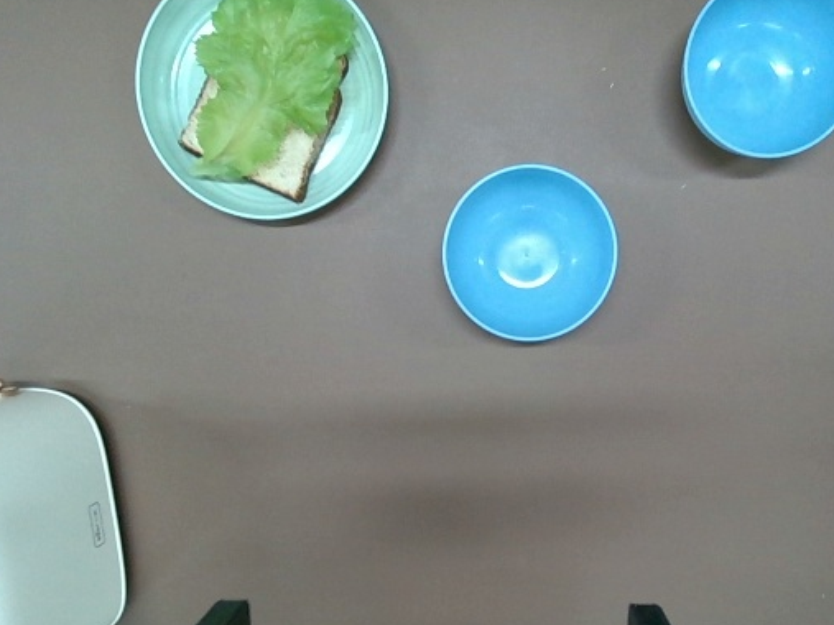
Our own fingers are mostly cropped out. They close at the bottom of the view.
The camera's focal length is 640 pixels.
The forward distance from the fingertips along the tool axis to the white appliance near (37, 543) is 29.1 centimetres.
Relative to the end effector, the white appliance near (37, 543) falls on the left.
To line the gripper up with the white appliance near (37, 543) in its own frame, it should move 31.6 centimetres left and 8.5 centimetres down.
